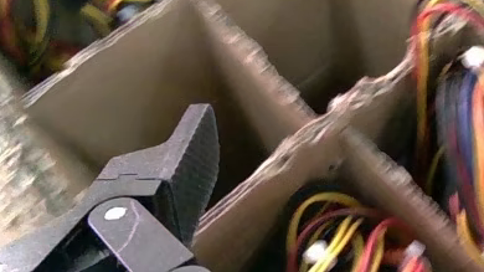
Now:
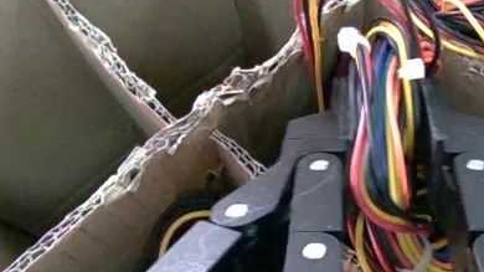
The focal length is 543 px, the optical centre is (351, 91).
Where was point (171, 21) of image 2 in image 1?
[283, 35]
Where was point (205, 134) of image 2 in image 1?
[338, 131]
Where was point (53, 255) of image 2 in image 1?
[226, 216]
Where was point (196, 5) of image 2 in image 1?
[304, 22]
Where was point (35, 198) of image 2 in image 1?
hidden
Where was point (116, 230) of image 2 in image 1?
[265, 202]
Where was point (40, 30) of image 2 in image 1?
[192, 39]
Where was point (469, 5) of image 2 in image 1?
out of view
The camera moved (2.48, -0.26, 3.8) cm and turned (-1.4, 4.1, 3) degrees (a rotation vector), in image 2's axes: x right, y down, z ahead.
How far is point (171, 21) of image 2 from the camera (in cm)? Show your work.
Same point in image 1: (283, 35)
Lens distortion: small
With the camera's turn undone = (283, 35) rotated by (1.4, -4.1, -3) degrees = (240, 26)
Disparity in x = 240 - 171 = 69 px
Pixels from centre = 240 - 351 = -111 px
Depth = (focal length × move right - pixels from centre × move ahead) / disparity = (543 × 2.48 - (-111) × 3.8) / 69 = (1346.64 - (-421.8)) / 69 = 1768.44 / 69 = 25.6 cm
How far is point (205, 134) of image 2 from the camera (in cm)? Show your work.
Same point in image 1: (338, 131)
Lens distortion: small
With the camera's turn undone = (338, 131) rotated by (1.4, -4.1, -3) degrees = (301, 119)
Disparity in x = 301 - 205 = 96 px
Pixels from centre = 301 - 351 = -50 px
Depth = (focal length × move right - pixels from centre × move ahead) / disparity = (543 × 2.48 - (-50) × 3.8) / 96 = (1346.64 - (-190)) / 96 = 1536.64 / 96 = 16.0 cm
